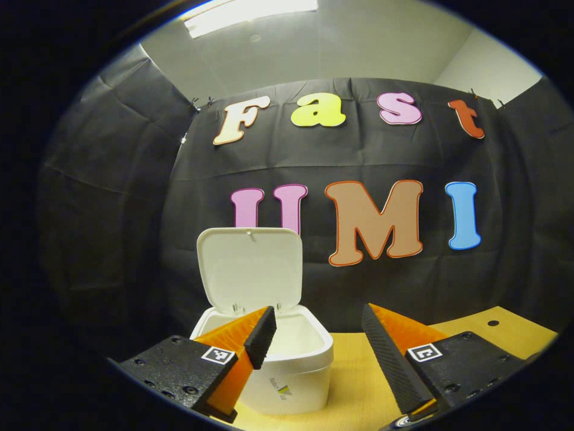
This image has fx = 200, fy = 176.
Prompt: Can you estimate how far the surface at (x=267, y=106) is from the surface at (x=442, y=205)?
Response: 86.1 centimeters.

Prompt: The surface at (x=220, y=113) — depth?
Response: 84.8 centimeters.

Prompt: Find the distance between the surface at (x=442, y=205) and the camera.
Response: 46.3 centimeters.

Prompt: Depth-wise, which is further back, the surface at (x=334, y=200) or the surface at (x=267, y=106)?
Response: The surface at (x=267, y=106).

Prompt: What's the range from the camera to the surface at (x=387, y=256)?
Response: 52.1 centimeters.

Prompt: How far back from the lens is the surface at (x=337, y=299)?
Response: 56.3 centimeters.

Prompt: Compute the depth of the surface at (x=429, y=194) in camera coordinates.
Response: 48.0 centimeters.

